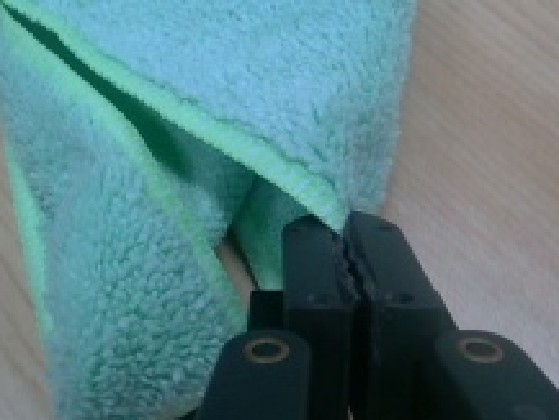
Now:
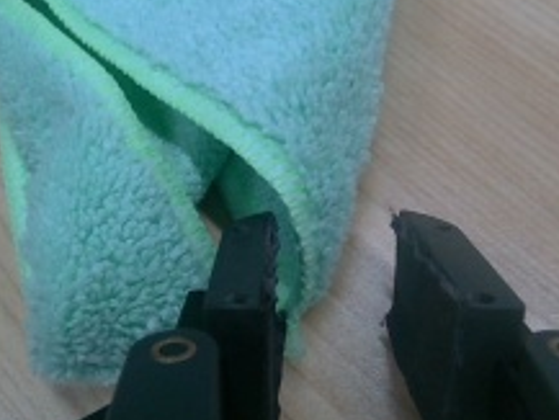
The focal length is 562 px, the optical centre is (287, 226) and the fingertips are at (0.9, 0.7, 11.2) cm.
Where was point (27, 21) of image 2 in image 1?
[42, 63]
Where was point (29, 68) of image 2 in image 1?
[46, 111]
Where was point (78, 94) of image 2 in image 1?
[99, 142]
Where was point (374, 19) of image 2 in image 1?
[401, 63]
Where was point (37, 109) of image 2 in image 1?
[55, 153]
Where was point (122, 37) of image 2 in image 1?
[141, 70]
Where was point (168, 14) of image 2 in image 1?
[191, 51]
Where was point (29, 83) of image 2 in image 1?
[46, 127]
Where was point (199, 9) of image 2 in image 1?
[224, 49]
